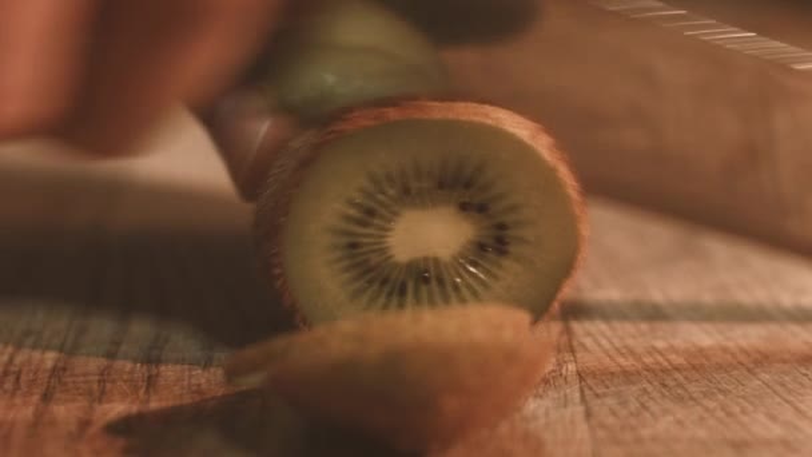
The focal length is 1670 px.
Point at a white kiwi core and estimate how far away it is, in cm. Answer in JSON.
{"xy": [430, 234], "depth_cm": 27.1}
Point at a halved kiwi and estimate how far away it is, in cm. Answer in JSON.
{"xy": [420, 213], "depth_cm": 27.2}
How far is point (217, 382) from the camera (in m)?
0.250
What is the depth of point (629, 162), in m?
0.339
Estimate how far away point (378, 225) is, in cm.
27.1
